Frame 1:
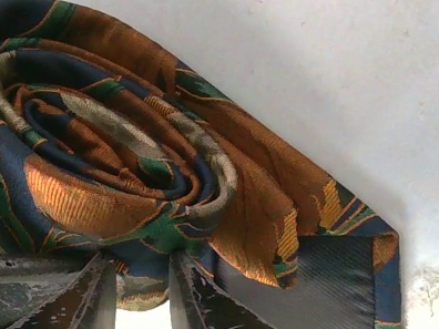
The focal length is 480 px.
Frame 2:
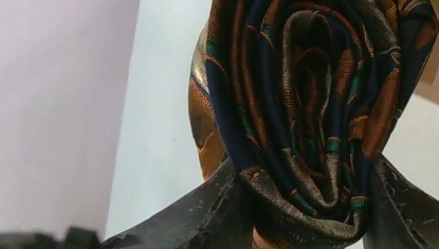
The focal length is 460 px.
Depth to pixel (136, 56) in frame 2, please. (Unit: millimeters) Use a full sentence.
Seen from the camera, pixel (136, 56) in frame 2 lies at a depth of 567 millimeters.
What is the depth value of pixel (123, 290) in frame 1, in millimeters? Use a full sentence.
Pixel (123, 290) in frame 1 is at a depth of 145 millimeters.
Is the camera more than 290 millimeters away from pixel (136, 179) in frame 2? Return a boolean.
True
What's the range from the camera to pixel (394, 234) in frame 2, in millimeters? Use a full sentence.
Pixel (394, 234) in frame 2 lies at roughly 80 millimeters from the camera.
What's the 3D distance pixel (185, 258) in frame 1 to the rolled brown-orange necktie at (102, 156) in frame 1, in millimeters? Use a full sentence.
The 3D distance between pixel (185, 258) in frame 1 and the rolled brown-orange necktie at (102, 156) in frame 1 comes to 36 millimeters.
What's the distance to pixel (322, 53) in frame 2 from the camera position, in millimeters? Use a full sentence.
Along the camera's viewing axis, pixel (322, 53) in frame 2 is 125 millimeters out.
